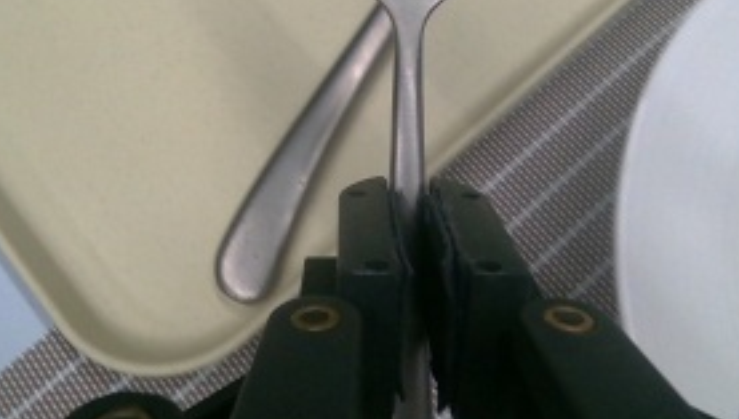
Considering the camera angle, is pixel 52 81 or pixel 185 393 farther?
pixel 52 81

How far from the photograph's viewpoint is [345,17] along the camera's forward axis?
180mm

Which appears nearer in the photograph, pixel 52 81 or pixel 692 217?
pixel 692 217

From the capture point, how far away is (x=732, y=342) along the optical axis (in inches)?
5.15

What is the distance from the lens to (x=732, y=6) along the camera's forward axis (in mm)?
144

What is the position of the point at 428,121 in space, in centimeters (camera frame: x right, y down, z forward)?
(1.7, -2.6, 17.0)

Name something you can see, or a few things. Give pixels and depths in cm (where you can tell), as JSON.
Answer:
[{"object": "fork", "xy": [409, 94]}, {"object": "knife", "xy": [313, 156], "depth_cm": 16.4}]

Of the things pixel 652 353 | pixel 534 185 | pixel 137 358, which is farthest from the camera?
pixel 534 185

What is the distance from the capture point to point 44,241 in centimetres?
16.1

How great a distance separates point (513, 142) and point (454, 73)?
0.027 metres

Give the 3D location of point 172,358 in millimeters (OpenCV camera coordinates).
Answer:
(-52, 39, 151)

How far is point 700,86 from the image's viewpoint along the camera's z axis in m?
0.140

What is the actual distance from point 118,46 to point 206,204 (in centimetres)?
6.0

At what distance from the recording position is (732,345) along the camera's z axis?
0.131 meters

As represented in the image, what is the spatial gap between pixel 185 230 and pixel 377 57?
75 millimetres

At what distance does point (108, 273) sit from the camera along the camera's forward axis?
0.523 ft

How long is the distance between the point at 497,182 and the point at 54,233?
0.417 ft

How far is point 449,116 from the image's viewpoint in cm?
17.0
